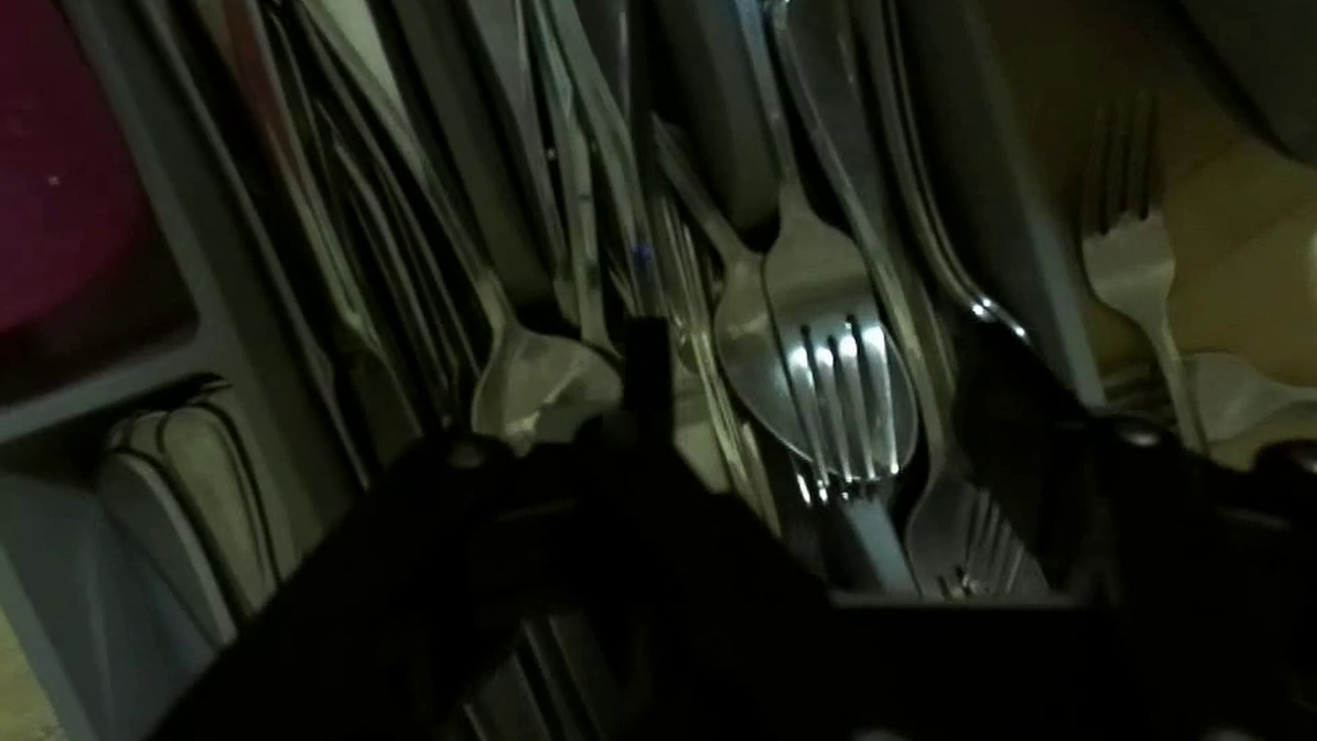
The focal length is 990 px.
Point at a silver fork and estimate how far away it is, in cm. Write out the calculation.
Position in the image: (1129, 254)
Opposite edges: (1091, 286), (1173, 273)
Size in pixels = √((1173 − 1091)² + (286 − 273)²) = 83 px
Physical size ≈ 2.3 cm
Depth = focal length × physical size ÷ size in pixels = 990 × 2.3 ÷ 83 = 27.4 cm
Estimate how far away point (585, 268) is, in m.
0.249
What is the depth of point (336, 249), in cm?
23.5
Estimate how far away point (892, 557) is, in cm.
25.3
